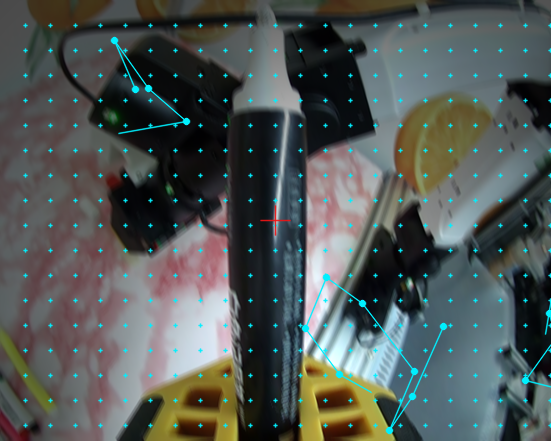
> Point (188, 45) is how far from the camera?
~0.635 metres.
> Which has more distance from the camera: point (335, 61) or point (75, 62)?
Point (75, 62).
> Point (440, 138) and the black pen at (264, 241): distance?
~0.642 metres.
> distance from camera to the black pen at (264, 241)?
~0.047 metres.
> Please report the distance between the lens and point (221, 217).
~0.385 metres.
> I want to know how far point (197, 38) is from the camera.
~0.656 metres.
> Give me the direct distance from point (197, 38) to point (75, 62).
~0.345 metres.
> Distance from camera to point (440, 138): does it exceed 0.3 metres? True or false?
True.
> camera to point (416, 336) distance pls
~0.395 metres.
